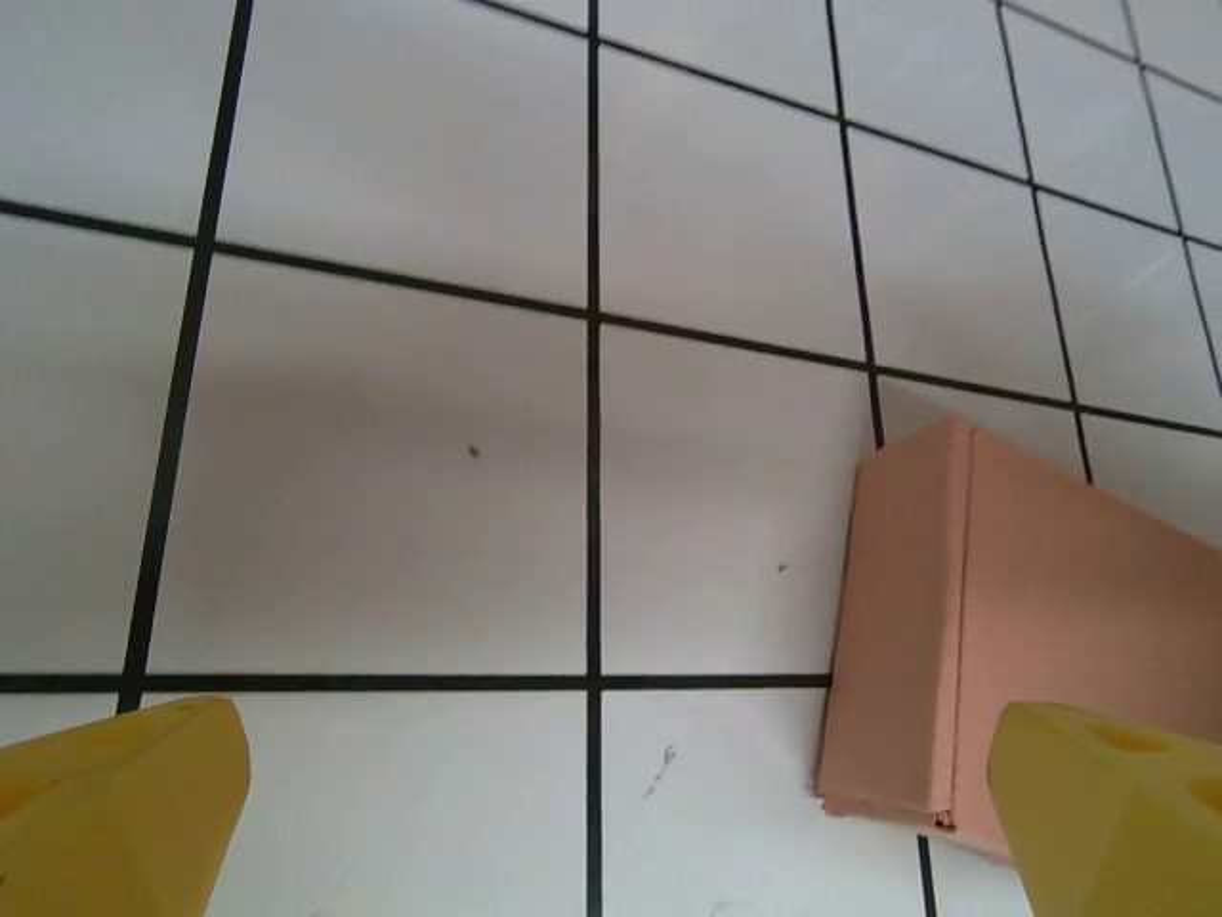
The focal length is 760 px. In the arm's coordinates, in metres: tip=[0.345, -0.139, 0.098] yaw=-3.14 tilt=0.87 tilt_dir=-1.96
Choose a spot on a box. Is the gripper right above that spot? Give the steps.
Box: pixel (1003, 581)
Spot straight below the gripper: (455, 725)
Gap right in the image ≈ 0.129 m
Gap up in the image ≈ 0.036 m
Image right, in the arm's axes = (cos(yaw), sin(yaw)) = (cos(-3.14), sin(-3.14)) = (-1.000, -0.002)
Image up, in the arm's axes = (-sin(yaw), cos(yaw)) = (0.002, -1.000)
Move = gap right × image right + gap up × image up = 0.129 × (-1.000, -0.002) + 0.036 × (0.002, -1.000) = (-0.129, -0.036) m
New position = tip + move = (0.345, -0.139) + (-0.129, -0.036) = (0.216, -0.175) m
Length of the move = √((-0.129)² + (-0.036)²) = 0.134 m
Lined up (within 0.02 m)? 0.134 ≥ 0.02, so no
